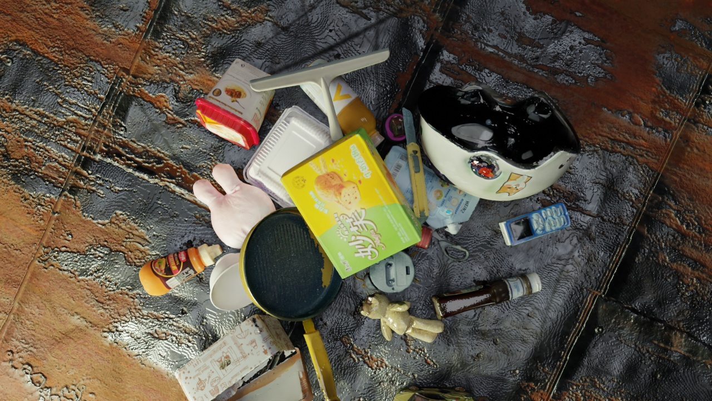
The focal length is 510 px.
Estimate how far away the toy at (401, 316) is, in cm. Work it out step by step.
Opposite edges: (364, 300), (433, 341)
Real size ≈ 14.8 cm
Size in pixels = sqrt((433 - 364)^2 + (341 - 300)^2) = 80 px
Distance from the camera = focal length * real size / size in pixels = 510 * 14.8 / 80 = 94.3 cm
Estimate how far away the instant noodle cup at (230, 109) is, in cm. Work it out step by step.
Opposite edges: (254, 66), (219, 137)
Real size ≈ 14.2 cm
Size in pixels = sqrt((254 - 219)^2 + (137 - 66)^2) = 79 px
Distance from the camera = focal length * real size / size in pixels = 510 * 14.2 / 79 = 91.7 cm
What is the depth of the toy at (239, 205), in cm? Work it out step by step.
Opposite edges: (196, 181), (249, 231)
Real size ≈ 13.6 cm
Size in pixels = sqrt((249 - 196)^2 + (231 - 181)^2) = 73 px
Distance from the camera = focal length * real size / size in pixels = 510 * 13.6 / 73 = 95.0 cm
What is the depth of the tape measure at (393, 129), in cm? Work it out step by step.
Opposite edges: (395, 113), (395, 141)
Real size ≈ 5.3 cm
Size in pixels = 141 - 113 = 28 px
Distance from the camera = focal length * real size / size in pixels = 510 * 5.3 / 28 = 96.5 cm
